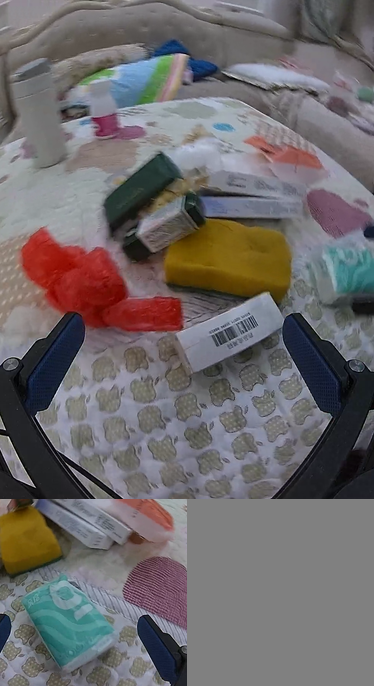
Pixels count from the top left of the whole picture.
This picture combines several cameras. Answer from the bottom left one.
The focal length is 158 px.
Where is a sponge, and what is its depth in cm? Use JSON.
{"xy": [26, 541], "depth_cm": 16.3}
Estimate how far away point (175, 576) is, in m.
0.160
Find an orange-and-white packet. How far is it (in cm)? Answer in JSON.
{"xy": [147, 516], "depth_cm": 14.6}
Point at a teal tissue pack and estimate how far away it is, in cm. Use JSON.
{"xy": [70, 621], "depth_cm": 11.1}
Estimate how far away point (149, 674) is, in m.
0.107
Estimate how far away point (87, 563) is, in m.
0.178
